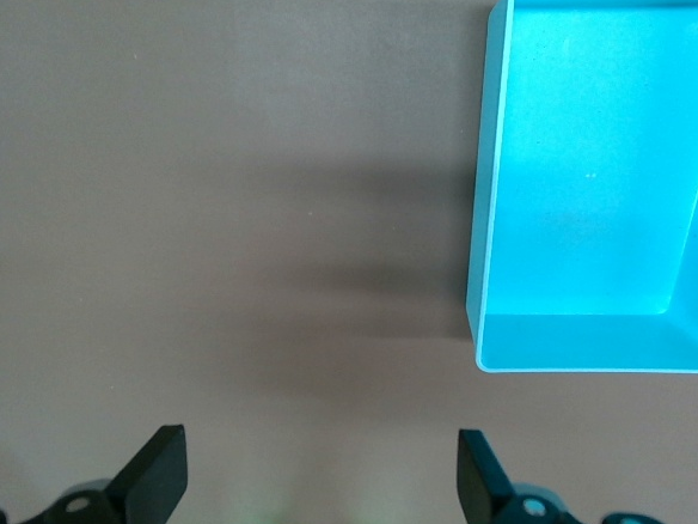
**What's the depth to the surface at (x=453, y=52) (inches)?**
About 16.7 in.

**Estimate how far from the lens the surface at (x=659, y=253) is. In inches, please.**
About 18.8 in.

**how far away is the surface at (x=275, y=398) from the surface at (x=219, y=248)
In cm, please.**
About 19.8 cm.

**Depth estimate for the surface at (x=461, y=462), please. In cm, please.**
About 13.9 cm.

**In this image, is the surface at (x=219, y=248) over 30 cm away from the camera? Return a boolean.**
True

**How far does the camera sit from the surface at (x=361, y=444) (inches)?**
About 22.8 in.

